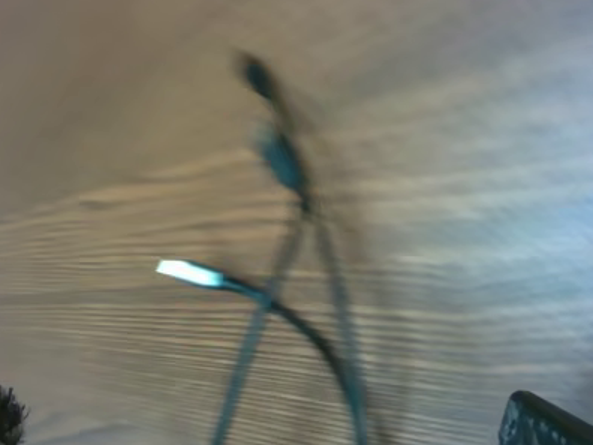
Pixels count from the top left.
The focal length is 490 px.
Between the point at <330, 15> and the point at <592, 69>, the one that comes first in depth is the point at <592, 69>.
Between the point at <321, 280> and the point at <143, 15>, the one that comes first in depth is the point at <321, 280>.
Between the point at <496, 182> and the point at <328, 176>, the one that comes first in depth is the point at <496, 182>.
